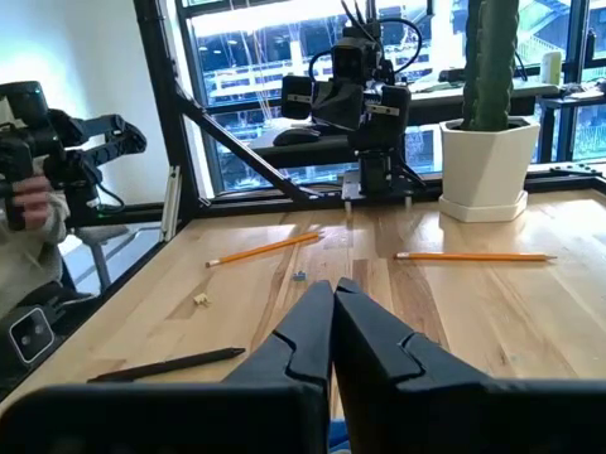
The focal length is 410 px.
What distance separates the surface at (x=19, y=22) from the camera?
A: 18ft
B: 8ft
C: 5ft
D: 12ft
B
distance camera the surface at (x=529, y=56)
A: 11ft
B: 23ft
A
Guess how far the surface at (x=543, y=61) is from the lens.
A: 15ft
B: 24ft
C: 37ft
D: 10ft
D
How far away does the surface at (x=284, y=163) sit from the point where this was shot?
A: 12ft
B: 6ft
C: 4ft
C
